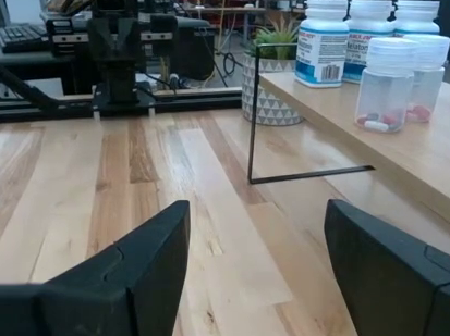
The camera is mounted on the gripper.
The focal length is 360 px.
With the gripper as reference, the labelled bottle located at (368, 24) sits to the right.
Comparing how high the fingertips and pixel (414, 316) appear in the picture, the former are higher.
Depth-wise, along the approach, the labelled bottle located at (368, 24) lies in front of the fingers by 290 millimeters.
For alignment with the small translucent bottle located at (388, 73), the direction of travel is right.
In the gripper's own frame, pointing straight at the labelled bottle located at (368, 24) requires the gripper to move up.
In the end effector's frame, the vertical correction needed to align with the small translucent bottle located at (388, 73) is 25 millimeters up.
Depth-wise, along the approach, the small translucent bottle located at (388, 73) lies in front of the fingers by 144 millimeters.
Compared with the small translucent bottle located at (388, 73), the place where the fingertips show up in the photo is lower.
